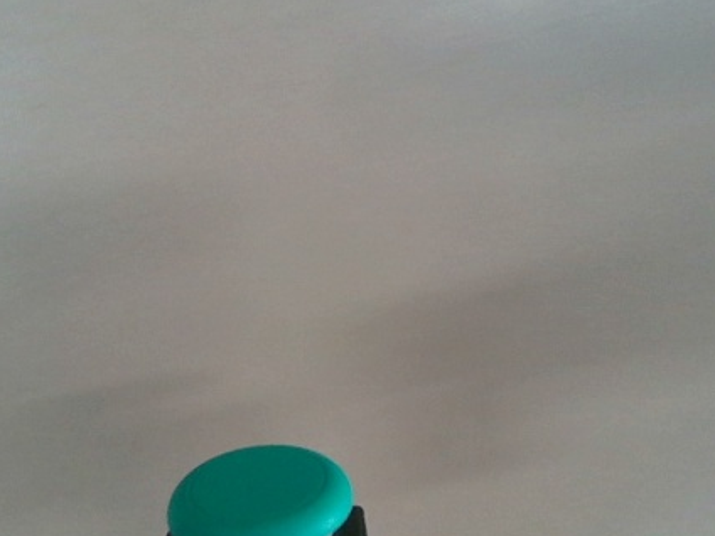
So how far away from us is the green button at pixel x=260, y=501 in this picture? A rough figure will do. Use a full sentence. From the viewpoint of this photo, the green button at pixel x=260, y=501 is 127 mm away.
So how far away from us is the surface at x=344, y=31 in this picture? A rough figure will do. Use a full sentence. From the viewpoint of this photo, the surface at x=344, y=31 is 214 mm away.
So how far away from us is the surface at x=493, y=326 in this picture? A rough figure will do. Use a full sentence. From the viewpoint of this photo, the surface at x=493, y=326 is 255 mm away.
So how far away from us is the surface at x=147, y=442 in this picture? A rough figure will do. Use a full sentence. From the viewpoint of this photo, the surface at x=147, y=442 is 250 mm away.
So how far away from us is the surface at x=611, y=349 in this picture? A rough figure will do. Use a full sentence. From the viewpoint of this photo, the surface at x=611, y=349 is 266 mm away.
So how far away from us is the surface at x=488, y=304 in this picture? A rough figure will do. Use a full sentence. From the viewpoint of this photo, the surface at x=488, y=304 is 252 mm away.
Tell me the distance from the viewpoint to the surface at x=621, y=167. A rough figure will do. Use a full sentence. The camera is separated from the surface at x=621, y=167 by 243 mm.
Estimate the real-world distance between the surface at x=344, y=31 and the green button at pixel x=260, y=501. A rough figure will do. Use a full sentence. Measured in 3D, the distance from the surface at x=344, y=31 to the green button at pixel x=260, y=501 is 152 mm.
